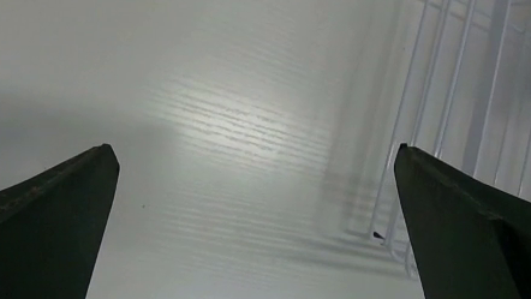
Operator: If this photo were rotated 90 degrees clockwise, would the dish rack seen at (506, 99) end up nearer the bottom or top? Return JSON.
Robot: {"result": "bottom"}
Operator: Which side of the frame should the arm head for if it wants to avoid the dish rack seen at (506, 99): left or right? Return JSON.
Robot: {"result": "left"}
